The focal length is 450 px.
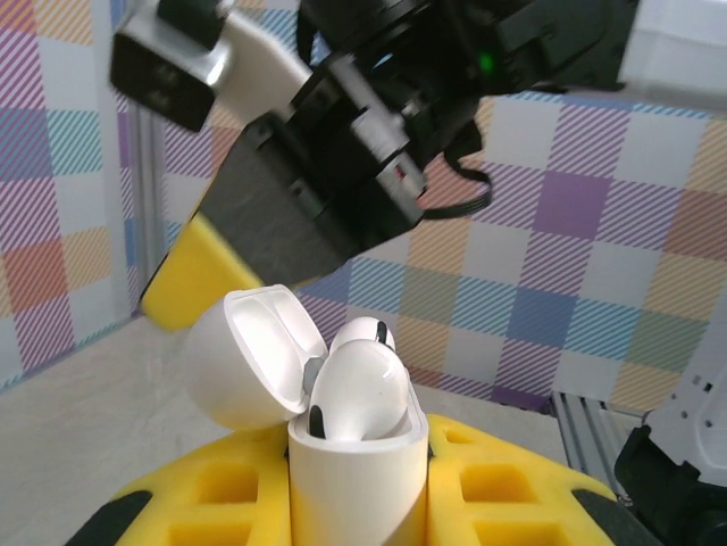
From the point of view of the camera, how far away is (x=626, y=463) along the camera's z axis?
389 millimetres

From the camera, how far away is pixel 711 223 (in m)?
0.590

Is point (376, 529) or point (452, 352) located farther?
point (452, 352)

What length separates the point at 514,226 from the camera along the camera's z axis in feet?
2.156

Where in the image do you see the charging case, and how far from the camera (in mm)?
(358, 489), 60 mm

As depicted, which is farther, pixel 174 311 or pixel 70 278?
pixel 70 278

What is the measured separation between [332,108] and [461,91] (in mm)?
89

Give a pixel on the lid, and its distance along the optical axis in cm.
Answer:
[244, 364], 6.2 cm

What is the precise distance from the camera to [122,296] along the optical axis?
0.792 meters

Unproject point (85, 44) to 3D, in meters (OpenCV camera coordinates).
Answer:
(-0.387, -0.327, 0.630)

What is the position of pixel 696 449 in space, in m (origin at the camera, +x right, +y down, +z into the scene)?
(0.257, 0.132, 0.333)

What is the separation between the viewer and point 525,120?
2.004 feet

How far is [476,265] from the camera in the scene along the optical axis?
2.259ft

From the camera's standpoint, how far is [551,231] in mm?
645

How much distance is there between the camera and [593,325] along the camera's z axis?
668 mm

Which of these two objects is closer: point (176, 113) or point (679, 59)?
point (176, 113)

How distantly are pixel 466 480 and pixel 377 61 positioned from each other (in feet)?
0.669

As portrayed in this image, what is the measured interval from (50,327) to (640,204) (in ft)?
2.829

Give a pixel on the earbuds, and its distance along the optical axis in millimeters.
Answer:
[358,393], 67 millimeters

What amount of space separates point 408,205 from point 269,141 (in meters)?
0.057
